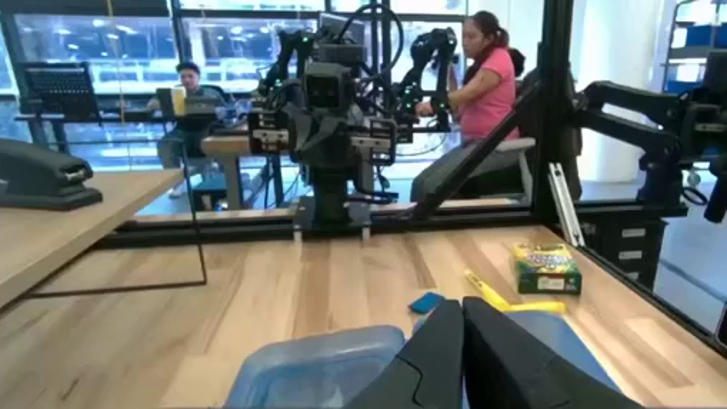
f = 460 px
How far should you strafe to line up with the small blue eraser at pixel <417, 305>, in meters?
Left: 0.011 m
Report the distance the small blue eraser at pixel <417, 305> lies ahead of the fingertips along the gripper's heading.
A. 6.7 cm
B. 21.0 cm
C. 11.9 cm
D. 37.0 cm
D. 37.0 cm
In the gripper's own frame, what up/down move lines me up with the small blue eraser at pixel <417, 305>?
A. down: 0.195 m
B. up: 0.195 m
A. down: 0.195 m
